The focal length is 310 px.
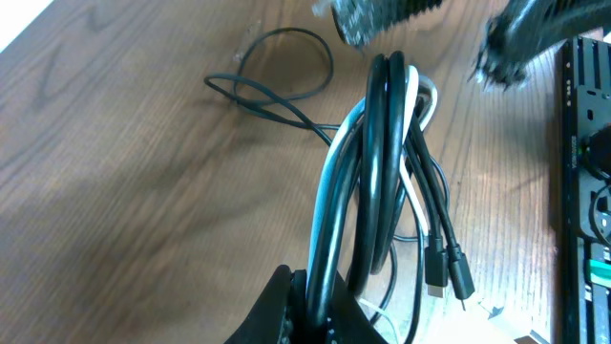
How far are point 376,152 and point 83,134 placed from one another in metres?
0.41

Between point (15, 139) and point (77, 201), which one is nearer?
point (77, 201)

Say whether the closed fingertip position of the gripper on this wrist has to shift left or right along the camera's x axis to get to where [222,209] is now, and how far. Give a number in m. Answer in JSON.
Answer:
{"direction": "left", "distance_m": 0.091}

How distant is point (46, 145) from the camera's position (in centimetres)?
36.0

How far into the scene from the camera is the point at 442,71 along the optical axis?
42.5cm

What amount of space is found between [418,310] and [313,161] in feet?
0.62

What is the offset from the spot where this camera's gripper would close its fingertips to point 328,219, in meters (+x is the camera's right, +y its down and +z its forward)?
(0.006, -0.022, -0.017)

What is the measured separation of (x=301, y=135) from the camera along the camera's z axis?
376mm

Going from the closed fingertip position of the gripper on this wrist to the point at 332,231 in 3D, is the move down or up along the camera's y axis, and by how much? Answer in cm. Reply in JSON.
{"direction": "up", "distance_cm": 1.9}

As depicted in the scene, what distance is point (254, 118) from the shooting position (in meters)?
0.39

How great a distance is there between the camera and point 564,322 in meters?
0.30

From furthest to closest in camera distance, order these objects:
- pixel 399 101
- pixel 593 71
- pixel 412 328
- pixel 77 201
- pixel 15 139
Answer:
1. pixel 593 71
2. pixel 15 139
3. pixel 77 201
4. pixel 412 328
5. pixel 399 101

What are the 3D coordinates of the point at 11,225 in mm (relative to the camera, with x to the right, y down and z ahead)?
(-309, 56, 321)

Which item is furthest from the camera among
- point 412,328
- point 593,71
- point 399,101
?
point 593,71

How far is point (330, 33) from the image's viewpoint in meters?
0.45

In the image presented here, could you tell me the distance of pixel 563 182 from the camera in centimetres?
35.5

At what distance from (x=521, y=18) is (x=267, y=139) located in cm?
29.6

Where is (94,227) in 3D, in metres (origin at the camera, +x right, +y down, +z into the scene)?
(-0.225, 0.058, 0.323)

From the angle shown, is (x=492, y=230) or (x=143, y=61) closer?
(x=492, y=230)

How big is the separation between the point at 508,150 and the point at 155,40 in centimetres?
48.9

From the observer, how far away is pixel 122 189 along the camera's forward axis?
1.120 ft

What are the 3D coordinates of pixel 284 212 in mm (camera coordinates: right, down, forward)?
(-25, 43, 336)

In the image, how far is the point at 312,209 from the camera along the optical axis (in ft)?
1.11

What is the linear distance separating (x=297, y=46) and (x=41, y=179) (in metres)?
0.35

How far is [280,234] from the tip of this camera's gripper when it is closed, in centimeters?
23.5

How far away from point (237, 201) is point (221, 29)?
0.867ft
